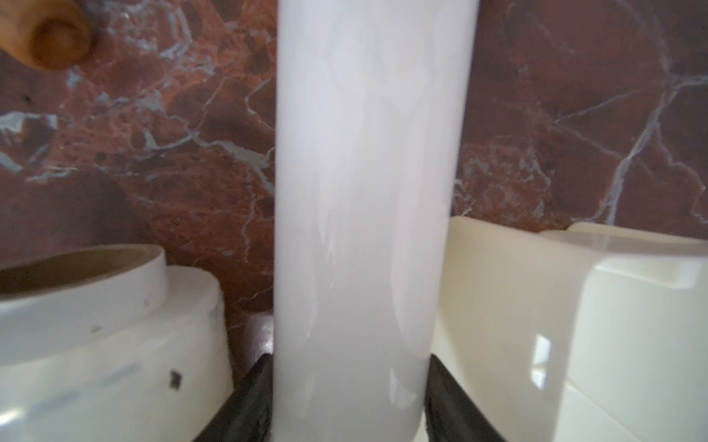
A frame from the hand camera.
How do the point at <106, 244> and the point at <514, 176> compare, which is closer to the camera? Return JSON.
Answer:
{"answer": "point at <106, 244>"}
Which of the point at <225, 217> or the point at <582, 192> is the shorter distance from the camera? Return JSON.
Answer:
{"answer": "point at <225, 217>"}
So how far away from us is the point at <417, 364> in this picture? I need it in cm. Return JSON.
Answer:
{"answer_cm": 7.4}
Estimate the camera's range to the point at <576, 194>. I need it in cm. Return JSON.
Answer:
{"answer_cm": 13.1}
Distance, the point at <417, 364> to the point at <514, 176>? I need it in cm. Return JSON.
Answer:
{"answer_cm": 10.0}
